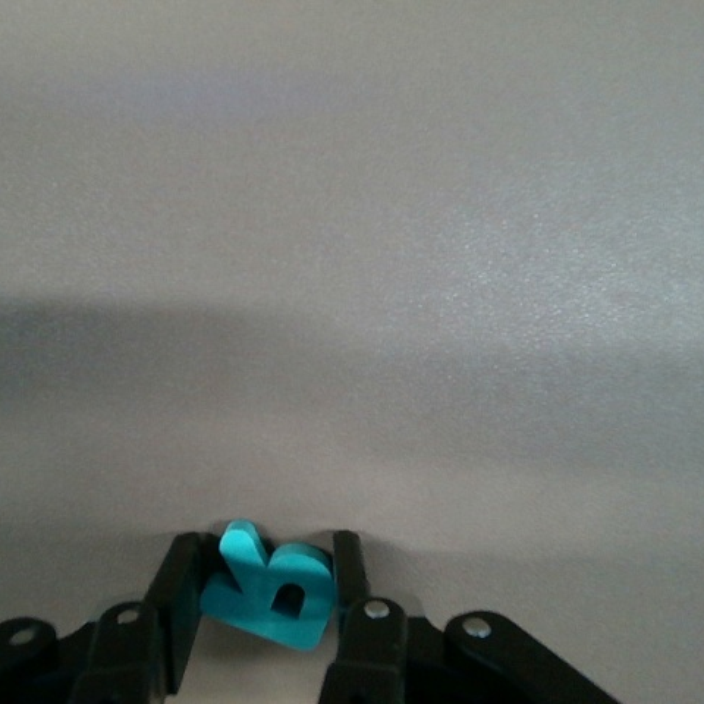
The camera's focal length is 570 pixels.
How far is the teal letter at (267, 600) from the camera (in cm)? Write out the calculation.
Actual size ≈ 2.5 cm
Edge pixels: (255, 634), (289, 543)
Size in pixels = sqrt((289 - 255)^2 + (634 - 543)^2) = 97 px
Distance from the camera = focal length * actual size / size in pixels = 570 * 2.5 / 97 = 14.7 cm
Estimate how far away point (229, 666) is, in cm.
16.1
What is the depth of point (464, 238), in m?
0.153
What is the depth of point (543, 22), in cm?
15.0
